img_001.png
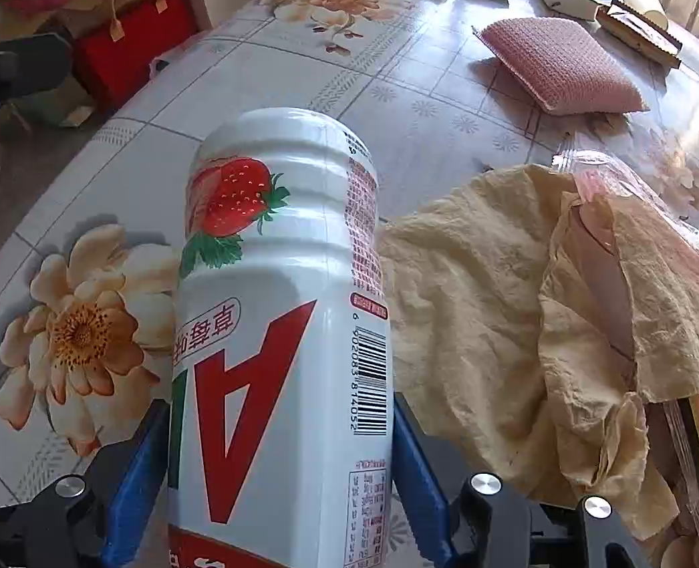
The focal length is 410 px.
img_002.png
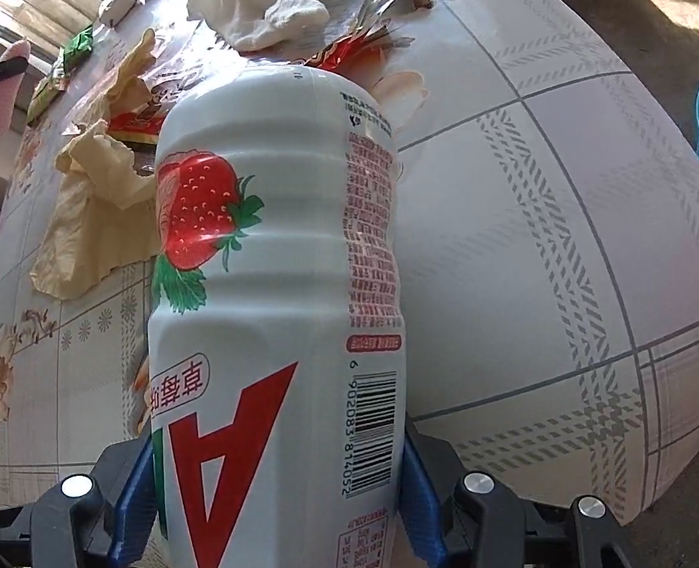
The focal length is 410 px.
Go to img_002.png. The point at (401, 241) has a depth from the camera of 5.8 inches.
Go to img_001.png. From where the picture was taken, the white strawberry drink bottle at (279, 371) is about 3.2 inches away.
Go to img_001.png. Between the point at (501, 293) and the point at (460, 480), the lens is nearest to the point at (460, 480).
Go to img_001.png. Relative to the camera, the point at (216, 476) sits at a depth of 2.9 inches.
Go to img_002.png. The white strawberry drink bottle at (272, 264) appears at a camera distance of 3.0 inches.
